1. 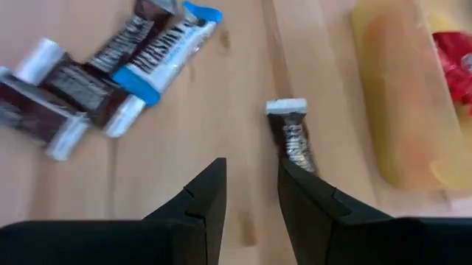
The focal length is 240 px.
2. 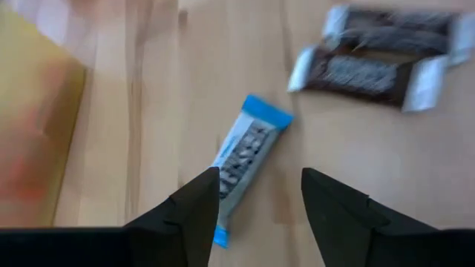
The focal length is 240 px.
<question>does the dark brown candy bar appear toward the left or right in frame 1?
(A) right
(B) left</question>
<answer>B</answer>
